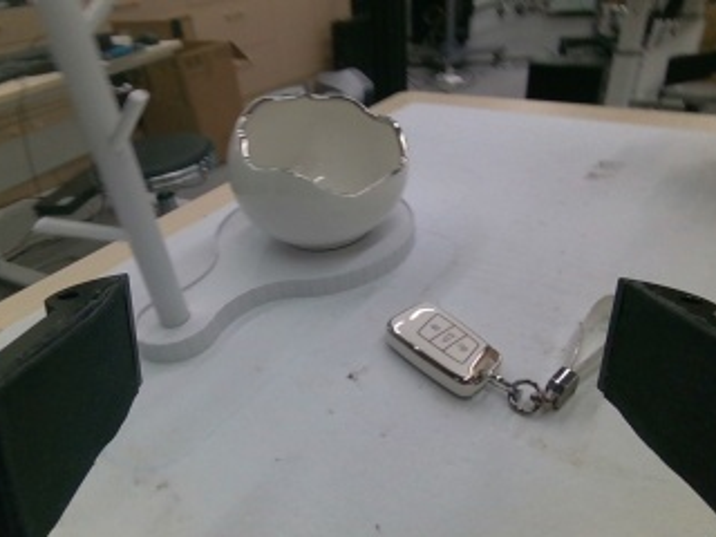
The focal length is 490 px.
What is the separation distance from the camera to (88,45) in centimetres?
21.8

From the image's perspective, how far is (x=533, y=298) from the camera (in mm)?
332

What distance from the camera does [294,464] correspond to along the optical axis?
0.237 m

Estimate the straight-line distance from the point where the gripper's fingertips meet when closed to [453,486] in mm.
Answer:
149

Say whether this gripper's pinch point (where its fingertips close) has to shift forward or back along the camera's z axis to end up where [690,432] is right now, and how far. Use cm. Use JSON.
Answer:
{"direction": "back", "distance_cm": 3.6}

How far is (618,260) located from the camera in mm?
361

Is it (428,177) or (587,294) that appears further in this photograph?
(428,177)

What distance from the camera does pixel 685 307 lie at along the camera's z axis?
0.080 meters

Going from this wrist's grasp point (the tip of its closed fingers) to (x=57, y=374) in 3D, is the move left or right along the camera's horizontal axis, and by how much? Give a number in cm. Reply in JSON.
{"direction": "left", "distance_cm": 4.1}

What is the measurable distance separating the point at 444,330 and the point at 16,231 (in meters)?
1.985

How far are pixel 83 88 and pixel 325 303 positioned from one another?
19.6 cm

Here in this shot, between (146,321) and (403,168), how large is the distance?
0.685ft

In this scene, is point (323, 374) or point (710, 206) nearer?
point (323, 374)

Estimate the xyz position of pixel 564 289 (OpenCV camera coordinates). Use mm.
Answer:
(138, 14, 338)

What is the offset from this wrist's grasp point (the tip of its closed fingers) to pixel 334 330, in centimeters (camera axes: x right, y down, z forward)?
(-1.7, 3.3, 20.5)

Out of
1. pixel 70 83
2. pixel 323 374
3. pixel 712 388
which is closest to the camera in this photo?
pixel 712 388

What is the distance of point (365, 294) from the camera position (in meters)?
0.349

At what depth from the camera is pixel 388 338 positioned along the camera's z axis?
11.66 inches

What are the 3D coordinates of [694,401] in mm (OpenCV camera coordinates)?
(51, 20, 77)

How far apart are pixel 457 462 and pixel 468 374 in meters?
0.046

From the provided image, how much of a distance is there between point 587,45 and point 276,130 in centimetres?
379.2

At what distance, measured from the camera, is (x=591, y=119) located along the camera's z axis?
60.9cm

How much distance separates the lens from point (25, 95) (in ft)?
3.979

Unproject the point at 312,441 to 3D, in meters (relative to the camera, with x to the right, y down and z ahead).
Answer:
(-0.024, 0.089, 0.248)

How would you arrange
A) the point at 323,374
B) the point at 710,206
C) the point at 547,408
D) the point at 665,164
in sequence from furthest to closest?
the point at 665,164 → the point at 710,206 → the point at 323,374 → the point at 547,408

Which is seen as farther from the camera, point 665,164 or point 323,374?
point 665,164

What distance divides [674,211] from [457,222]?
173 mm
